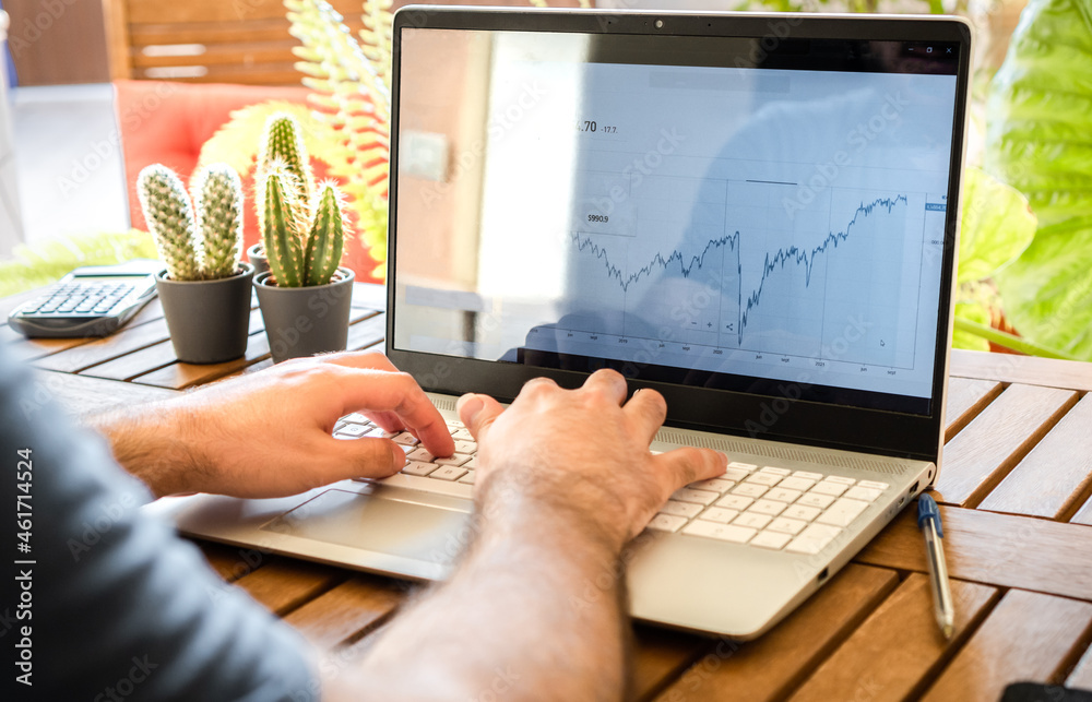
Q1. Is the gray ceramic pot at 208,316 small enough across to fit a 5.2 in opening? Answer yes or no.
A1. yes

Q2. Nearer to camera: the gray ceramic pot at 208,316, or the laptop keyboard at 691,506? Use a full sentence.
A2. Between the gray ceramic pot at 208,316 and the laptop keyboard at 691,506, the lens is nearest to the laptop keyboard.

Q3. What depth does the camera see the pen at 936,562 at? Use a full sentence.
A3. From the viewpoint of this photo, the pen at 936,562 is 26.0 in away.

